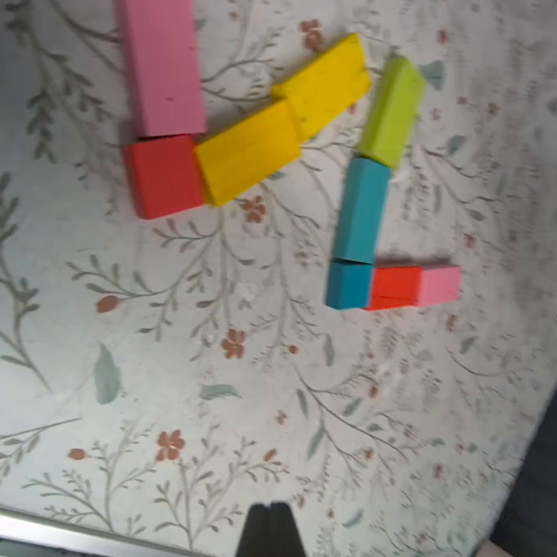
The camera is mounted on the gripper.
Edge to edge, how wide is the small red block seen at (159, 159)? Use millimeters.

For the small red block seen at (159, 159), the width is 31 millimetres.

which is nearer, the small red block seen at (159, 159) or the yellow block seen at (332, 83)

Measured from the camera, the closer of the small red block seen at (159, 159) and the yellow block seen at (332, 83) is the small red block.

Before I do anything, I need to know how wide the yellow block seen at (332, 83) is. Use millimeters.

In reality, the yellow block seen at (332, 83) is 30 millimetres wide.

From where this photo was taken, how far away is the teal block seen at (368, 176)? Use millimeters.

The camera is separated from the teal block seen at (368, 176) by 256 millimetres.

